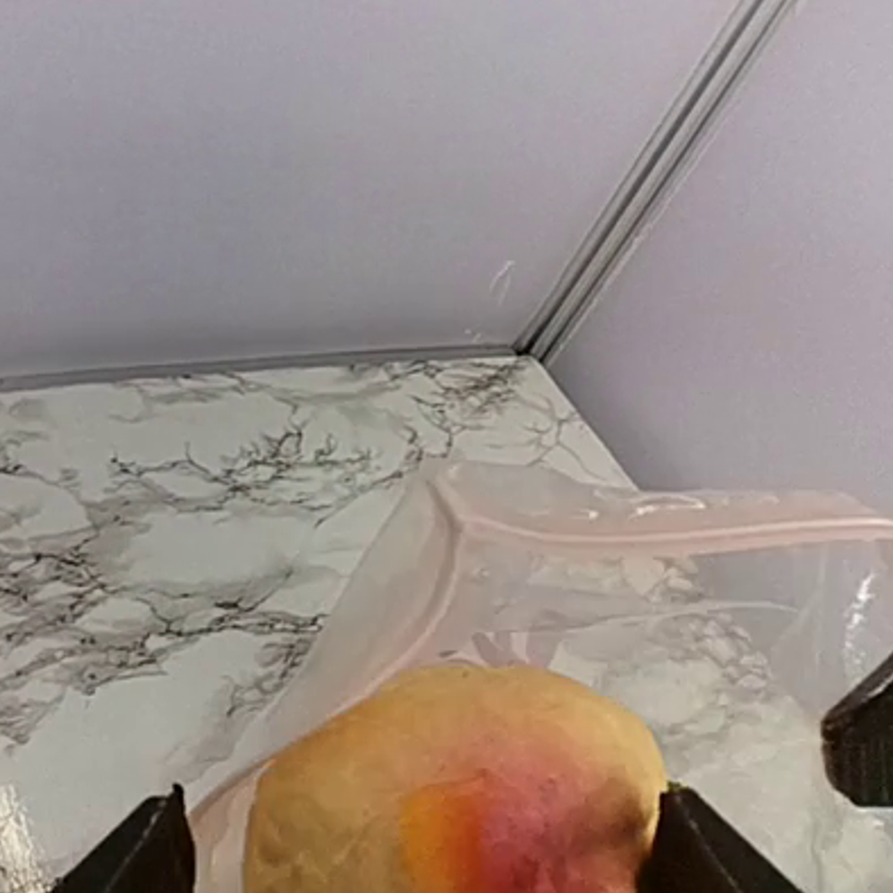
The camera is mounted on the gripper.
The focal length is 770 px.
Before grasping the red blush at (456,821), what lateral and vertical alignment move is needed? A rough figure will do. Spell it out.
Right by four millimetres; up by sixteen millimetres.
